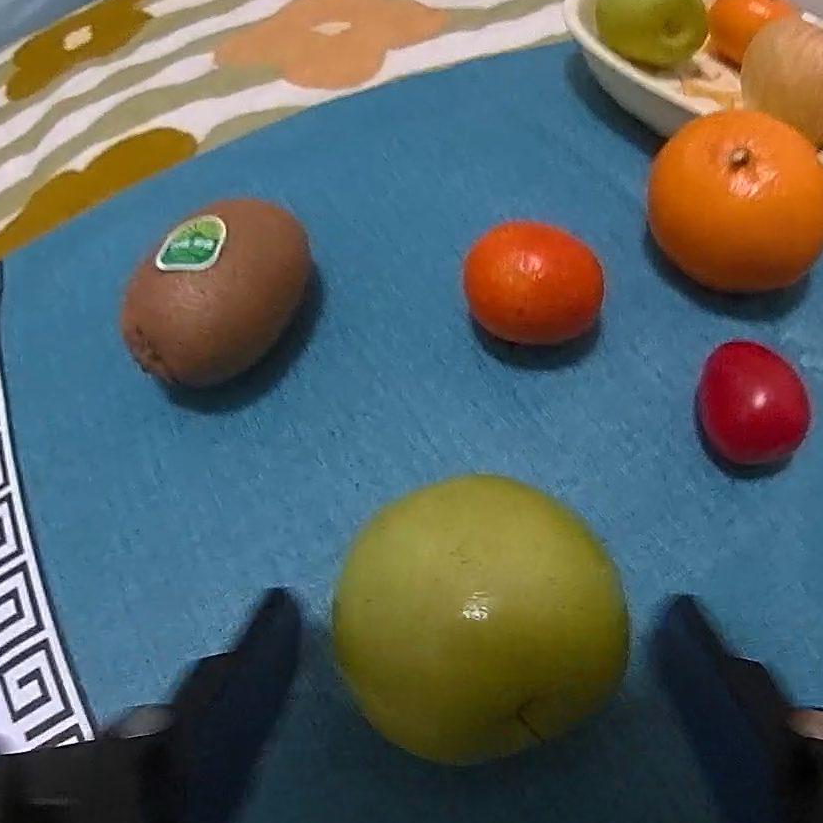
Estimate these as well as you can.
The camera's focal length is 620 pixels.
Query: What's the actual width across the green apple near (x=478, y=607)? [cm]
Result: 4.9
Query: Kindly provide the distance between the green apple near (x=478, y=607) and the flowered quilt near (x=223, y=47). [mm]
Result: 803
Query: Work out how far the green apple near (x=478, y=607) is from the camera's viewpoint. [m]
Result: 0.092
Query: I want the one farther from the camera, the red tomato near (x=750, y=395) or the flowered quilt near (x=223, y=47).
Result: flowered quilt
